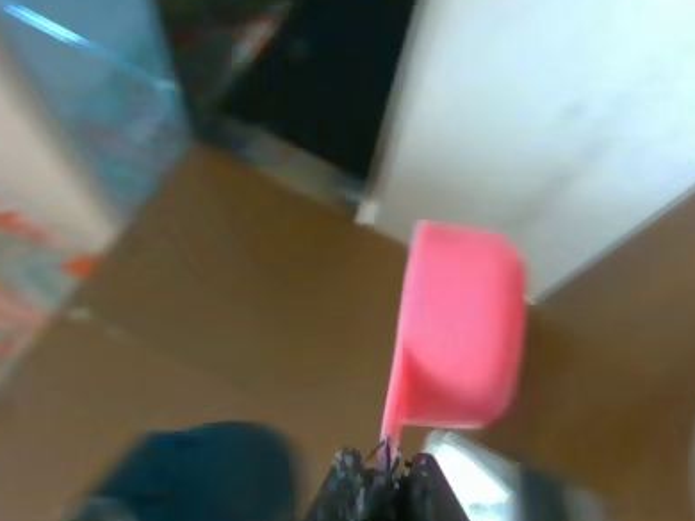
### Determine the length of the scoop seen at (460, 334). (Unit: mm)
about 39 mm

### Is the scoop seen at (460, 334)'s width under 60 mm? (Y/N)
Y

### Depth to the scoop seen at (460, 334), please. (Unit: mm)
about 109 mm

